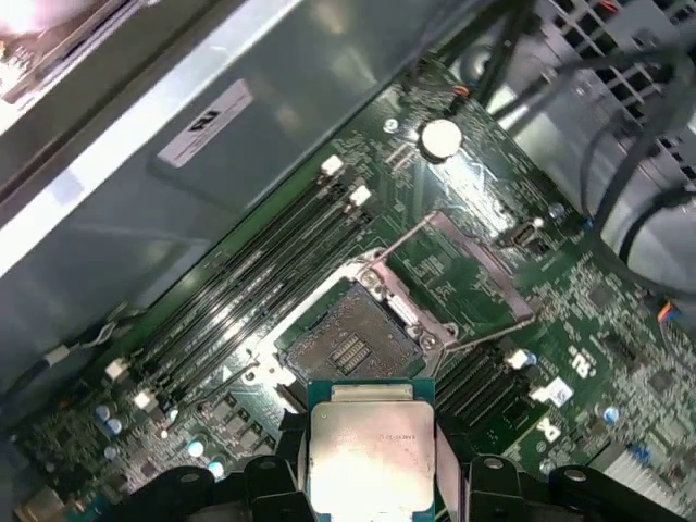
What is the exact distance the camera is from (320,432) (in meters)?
0.148

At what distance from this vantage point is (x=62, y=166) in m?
0.080

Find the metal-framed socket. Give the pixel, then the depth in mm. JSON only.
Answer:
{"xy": [350, 340], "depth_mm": 230}

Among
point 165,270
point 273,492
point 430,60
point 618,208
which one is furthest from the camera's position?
point 618,208

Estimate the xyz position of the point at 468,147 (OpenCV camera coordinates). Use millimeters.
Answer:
(66, -65, 234)

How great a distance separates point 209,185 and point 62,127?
79 mm

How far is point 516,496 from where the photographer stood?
0.306ft

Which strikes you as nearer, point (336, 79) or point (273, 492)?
point (273, 492)

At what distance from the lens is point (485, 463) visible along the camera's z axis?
4.29 inches

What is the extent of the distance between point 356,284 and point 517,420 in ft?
0.345

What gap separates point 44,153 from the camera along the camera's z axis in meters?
0.080

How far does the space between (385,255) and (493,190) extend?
0.069 meters

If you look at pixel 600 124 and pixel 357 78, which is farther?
pixel 600 124

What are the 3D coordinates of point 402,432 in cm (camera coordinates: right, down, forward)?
(2.0, 5.7, 14.8)

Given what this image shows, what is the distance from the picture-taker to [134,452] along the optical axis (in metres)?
0.231

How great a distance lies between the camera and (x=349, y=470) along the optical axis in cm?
14.8

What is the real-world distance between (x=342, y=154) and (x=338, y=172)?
0.57 inches

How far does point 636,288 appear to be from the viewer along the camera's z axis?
0.778 ft

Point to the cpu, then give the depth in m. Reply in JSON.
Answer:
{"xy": [372, 455], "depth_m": 0.148}
